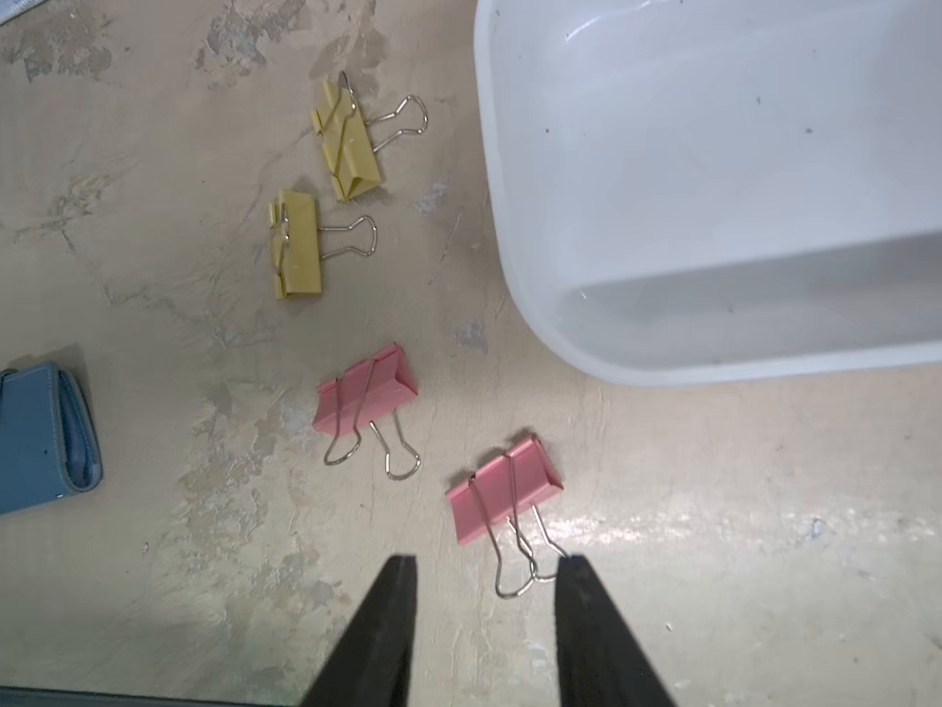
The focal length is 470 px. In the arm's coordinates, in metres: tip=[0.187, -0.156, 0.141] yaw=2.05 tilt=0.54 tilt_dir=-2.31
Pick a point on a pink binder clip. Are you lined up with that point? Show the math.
Pink binder clip: pixel (504, 490)
Where the gripper would land: (546, 435)
Gap right in the image ≈ -0.018 m
Gap up in the image ≈ -0.022 m
Image right, in the arm's axes = (cos(yaw), sin(yaw)) = (cos(2.05), sin(2.05)) = (-0.461, 0.887)
Image up, in the arm's axes = (-sin(yaw), cos(yaw)) = (-0.887, -0.461)
Move = gap right × image right + gap up × image up = -0.018 × (-0.461, 0.887) + (-0.022) × (-0.887, -0.461) = (0.028, -0.006) m
New position = tip + move = (0.187, -0.156) + (0.028, -0.006) = (0.215, -0.162) m
Length of the move = √(0.028² + (-0.006)²) = 0.029 m
Lined up (within 0.02 m)? 0.029 ≥ 0.02, so no
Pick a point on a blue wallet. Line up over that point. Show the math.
Blue wallet: pixel (17, 442)
Where the gripper would land: (546, 435)
Gap right in the image ≈ -0.310 m
Gap up in the image ≈ -0.016 m
Image right, in the arm's axes = (cos(yaw), sin(yaw)) = (cos(2.05), sin(2.05)) = (-0.461, 0.887)
Image up, in the arm's axes = (-sin(yaw), cos(yaw)) = (-0.887, -0.461)
Move = gap right × image right + gap up × image up = -0.310 × (-0.461, 0.887) + (-0.016) × (-0.887, -0.461) = (0.157, -0.268) m
New position = tip + move = (0.187, -0.156) + (0.157, -0.268) = (0.344, -0.424) m
Length of the move = √(0.157² + (-0.268)²) = 0.311 m
Already lined up (within 0.02 m)? 0.311 ≥ 0.02, so no
